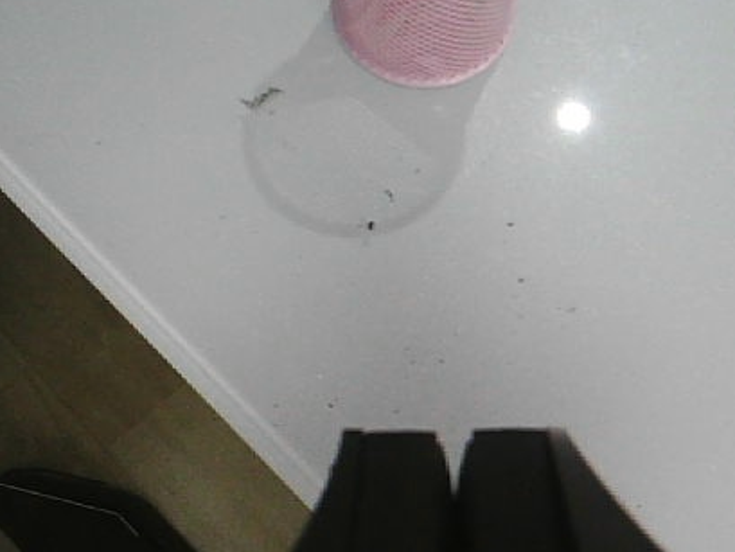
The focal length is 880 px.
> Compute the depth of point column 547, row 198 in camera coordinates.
roughly 36.3 cm
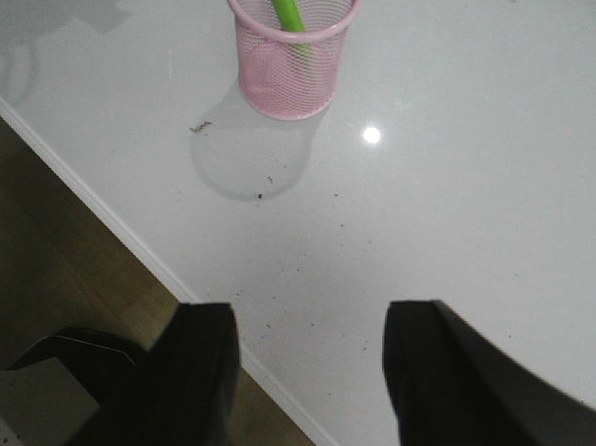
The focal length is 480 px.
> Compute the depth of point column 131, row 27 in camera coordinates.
roughly 40.3 cm
